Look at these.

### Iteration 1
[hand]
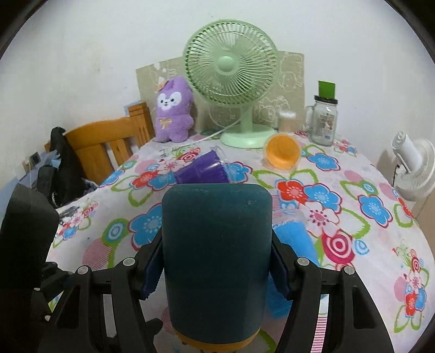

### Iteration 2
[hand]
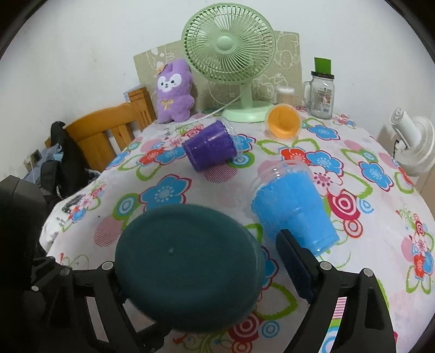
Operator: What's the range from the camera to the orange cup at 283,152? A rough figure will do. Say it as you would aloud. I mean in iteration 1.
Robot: Three hundred forty-two millimetres.
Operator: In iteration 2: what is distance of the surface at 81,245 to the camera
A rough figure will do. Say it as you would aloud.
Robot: One hundred eighty-seven millimetres.
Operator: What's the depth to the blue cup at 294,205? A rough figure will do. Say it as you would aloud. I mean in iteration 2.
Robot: One hundred seventeen millimetres.
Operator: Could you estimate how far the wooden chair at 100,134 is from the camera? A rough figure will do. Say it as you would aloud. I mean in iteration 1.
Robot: Six hundred seven millimetres.
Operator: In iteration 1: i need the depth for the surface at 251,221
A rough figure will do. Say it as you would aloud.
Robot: Seventy-eight millimetres.
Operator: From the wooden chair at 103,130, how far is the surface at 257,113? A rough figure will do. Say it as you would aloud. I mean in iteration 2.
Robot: Six hundred eighty-two millimetres.
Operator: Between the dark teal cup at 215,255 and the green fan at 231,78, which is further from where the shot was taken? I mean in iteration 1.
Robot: The green fan.
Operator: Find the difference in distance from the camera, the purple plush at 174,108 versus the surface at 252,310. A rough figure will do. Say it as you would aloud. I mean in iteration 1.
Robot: Three hundred ninety millimetres.
